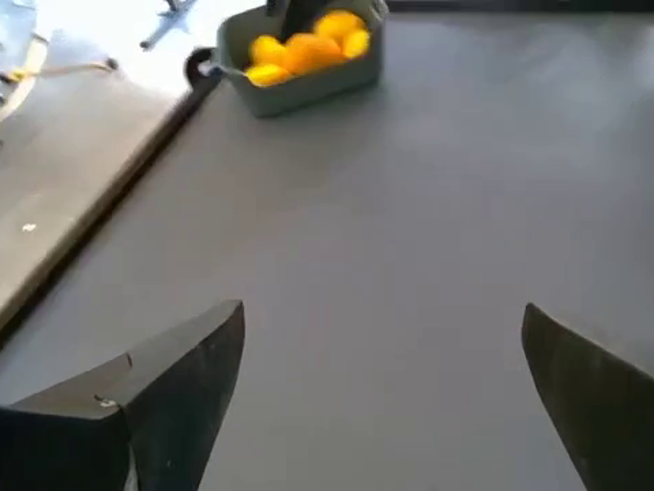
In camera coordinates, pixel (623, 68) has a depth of 47.5 centimeters.
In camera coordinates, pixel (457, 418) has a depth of 30.9 centimeters.
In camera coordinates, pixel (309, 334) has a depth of 37.4 centimeters.
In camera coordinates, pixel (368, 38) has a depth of 50.7 centimeters.
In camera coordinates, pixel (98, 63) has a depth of 297.1 centimeters.
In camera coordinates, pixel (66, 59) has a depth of 312.9 centimeters.
